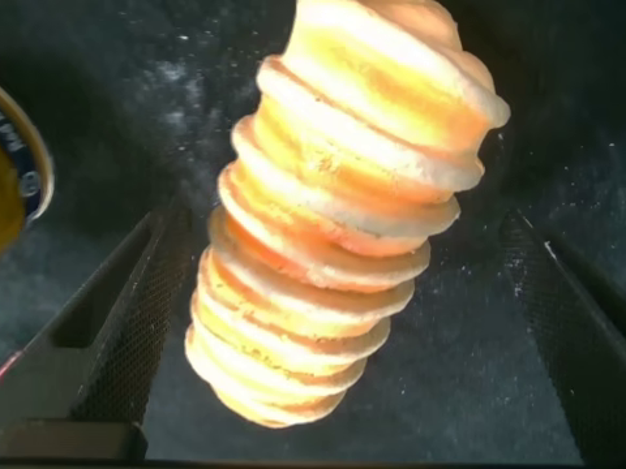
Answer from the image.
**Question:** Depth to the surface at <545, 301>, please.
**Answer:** The depth is 0.101 meters.

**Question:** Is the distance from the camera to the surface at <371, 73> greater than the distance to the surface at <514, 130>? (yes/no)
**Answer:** No.

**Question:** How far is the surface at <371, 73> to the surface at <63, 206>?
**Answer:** About 0.121 meters, straight-line.

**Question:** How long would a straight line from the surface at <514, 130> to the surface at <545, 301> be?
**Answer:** Around 0.049 meters, point to point.

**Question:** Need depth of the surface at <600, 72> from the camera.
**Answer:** It's roughly 0.109 meters from the lens.

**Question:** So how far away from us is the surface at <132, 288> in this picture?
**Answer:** I'd estimate 0.090 meters.

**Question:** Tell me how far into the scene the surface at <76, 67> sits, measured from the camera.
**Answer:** Maybe 0.120 meters.

